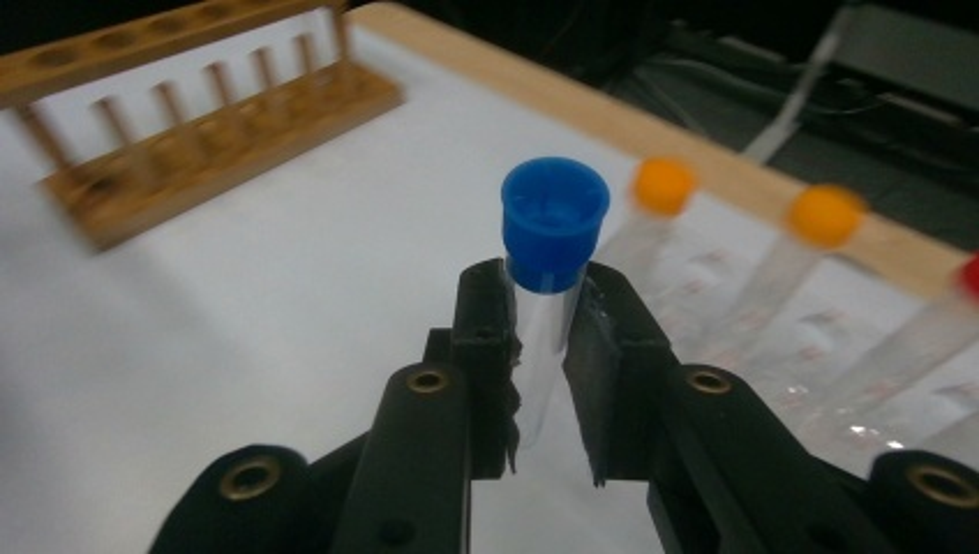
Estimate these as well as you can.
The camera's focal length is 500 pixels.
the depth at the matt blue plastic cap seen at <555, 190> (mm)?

68 millimetres

